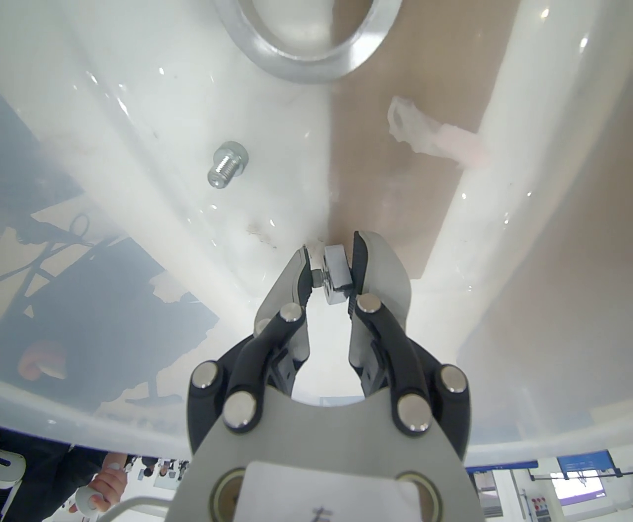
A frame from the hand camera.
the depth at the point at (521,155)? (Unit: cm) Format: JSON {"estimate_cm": 10.2}
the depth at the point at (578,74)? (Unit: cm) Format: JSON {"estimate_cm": 7.9}
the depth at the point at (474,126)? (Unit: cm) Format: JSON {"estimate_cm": 9.4}
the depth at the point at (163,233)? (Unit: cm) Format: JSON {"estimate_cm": 13.2}
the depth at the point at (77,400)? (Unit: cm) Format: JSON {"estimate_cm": 6.8}
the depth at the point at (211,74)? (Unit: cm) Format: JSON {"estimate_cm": 8.0}
